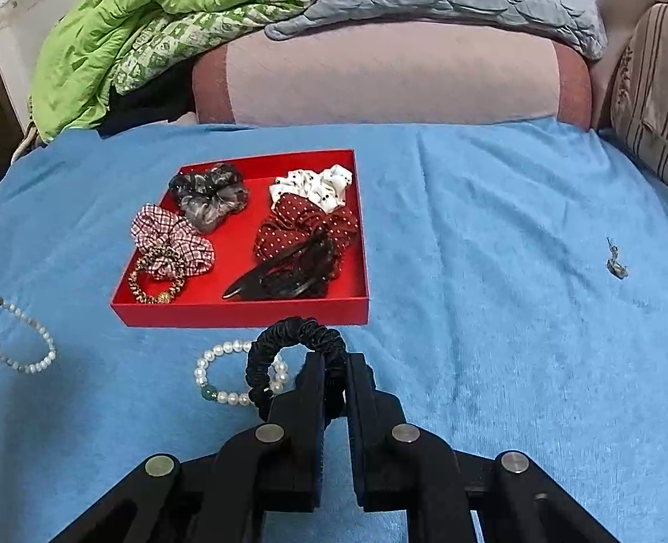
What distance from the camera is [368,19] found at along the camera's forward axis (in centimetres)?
51.8

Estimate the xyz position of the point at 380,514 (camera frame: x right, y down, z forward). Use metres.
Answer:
(0.030, 0.153, 0.184)

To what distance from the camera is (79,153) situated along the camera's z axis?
0.572 m

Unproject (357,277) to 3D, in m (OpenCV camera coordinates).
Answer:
(0.022, 0.006, 0.325)

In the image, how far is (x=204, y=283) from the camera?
13.23 inches

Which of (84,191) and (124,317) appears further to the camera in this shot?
(84,191)

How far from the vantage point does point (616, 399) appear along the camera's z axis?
20.9 centimetres

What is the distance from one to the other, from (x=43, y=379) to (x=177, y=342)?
162 mm

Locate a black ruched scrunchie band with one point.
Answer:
(298, 335)

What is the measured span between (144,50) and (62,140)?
27.3cm

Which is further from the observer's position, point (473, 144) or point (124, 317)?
point (473, 144)

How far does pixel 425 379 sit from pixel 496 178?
30.1 cm

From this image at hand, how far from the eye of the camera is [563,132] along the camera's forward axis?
52.1 centimetres

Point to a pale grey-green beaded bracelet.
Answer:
(25, 338)

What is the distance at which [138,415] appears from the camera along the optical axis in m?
0.239

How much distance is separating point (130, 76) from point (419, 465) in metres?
0.813

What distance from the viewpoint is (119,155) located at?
1.830ft

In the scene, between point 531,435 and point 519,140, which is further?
point 519,140

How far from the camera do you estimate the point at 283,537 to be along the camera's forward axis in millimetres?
177
